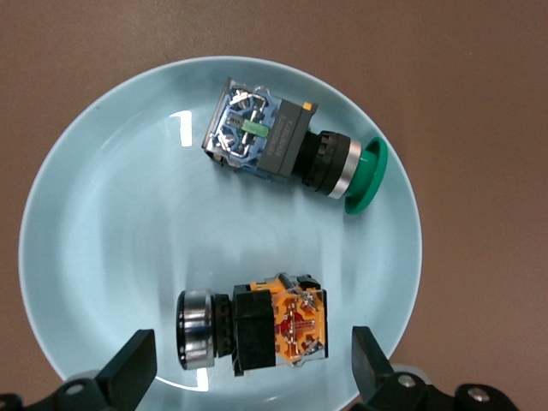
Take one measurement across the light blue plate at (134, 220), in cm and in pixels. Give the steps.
True span: about 18.1 cm
Opposite edges: (20, 234), (419, 232)
Span in the image = sqrt((419 - 20)^2 + (234 - 232)^2) = 399 px
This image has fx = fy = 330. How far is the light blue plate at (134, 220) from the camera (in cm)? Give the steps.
Distance from the camera = focal length * true span / span in the image = 330 * 18.1 / 399 = 15.0 cm
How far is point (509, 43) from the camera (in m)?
0.19
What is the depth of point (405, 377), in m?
0.10
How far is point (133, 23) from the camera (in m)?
0.16
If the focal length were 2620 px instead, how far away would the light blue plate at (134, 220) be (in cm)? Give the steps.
Distance from the camera = focal length * true span / span in the image = 2620 * 18.1 / 399 = 118.9 cm
